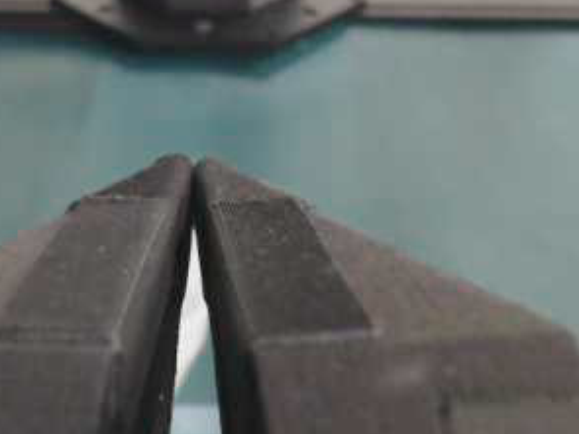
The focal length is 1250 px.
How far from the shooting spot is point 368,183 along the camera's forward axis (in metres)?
0.719

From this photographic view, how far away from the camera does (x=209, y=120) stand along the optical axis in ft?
2.540

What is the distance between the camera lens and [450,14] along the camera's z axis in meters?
0.894

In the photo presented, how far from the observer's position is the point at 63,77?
2.682ft

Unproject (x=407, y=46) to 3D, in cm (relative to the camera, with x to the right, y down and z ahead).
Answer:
(8.2, -11.8, 86.7)

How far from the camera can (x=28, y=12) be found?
87.0 centimetres

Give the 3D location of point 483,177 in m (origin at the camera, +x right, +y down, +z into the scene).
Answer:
(0.112, -0.023, 0.729)

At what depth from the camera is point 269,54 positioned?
33.36 inches

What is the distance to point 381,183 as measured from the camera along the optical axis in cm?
72.0

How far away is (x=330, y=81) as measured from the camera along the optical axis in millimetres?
822

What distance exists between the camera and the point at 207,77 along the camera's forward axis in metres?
0.823

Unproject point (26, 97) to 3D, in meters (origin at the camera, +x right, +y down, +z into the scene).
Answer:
(-0.169, -0.077, 0.792)
